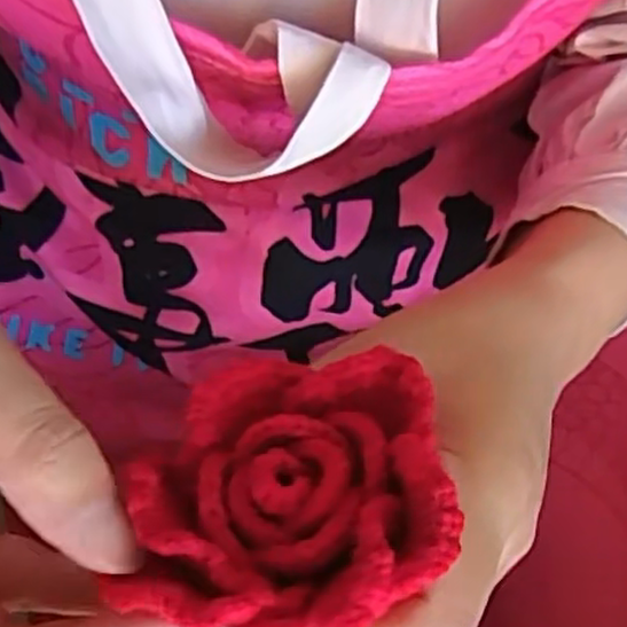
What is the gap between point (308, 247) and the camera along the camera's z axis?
38.5 cm

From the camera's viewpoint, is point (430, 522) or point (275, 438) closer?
point (430, 522)

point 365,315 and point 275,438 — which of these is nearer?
point 275,438

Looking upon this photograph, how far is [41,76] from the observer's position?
1.203ft

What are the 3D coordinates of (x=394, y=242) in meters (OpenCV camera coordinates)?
(0.038, -0.031, 0.386)

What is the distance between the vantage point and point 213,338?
41.5cm

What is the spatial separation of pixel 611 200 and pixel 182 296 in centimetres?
22.0

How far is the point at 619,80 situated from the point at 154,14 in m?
0.187

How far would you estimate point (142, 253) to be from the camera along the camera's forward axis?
413 mm

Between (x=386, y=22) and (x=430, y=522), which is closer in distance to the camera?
(x=430, y=522)

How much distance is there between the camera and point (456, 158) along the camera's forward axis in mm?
376

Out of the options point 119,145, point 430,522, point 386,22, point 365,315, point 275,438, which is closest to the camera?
point 430,522

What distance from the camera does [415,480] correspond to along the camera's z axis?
168 millimetres

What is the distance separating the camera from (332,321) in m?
0.409

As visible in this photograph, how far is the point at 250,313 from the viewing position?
0.402 meters

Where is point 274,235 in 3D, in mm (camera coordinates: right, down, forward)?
(-17, -33, 384)

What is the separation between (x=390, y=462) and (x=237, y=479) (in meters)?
0.034

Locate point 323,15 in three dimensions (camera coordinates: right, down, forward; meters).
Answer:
(0.003, -0.081, 0.243)

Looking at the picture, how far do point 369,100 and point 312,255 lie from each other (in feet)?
0.570

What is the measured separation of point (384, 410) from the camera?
0.188 meters

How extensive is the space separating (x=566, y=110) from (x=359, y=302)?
0.129 metres

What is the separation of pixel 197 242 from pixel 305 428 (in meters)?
0.226

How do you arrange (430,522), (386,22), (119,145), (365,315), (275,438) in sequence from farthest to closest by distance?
(365,315)
(119,145)
(386,22)
(275,438)
(430,522)
